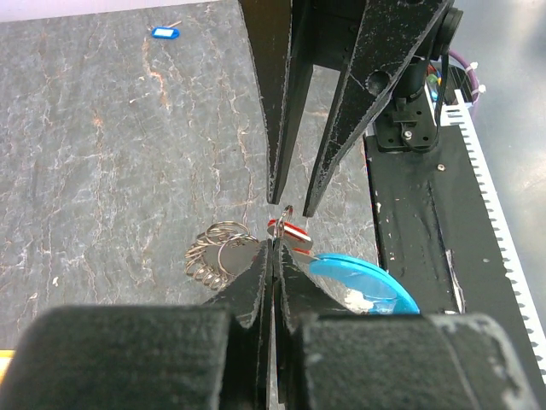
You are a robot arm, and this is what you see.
How far is the point at (426,80) from where the picture was taken?
Answer:
438 millimeters
how far away is the point at (192,166) from the camera in this shot
Answer:
418 millimeters
Compare the point at (233,68) with the point at (54,225): which one is closer to the camera?
Answer:
The point at (54,225)
Could you estimate how far the point at (22,123) is from the camera?
Answer:
489 millimeters
Measure how far the point at (382,267) and the point at (192,166) are from each other.
Answer:
253 millimeters
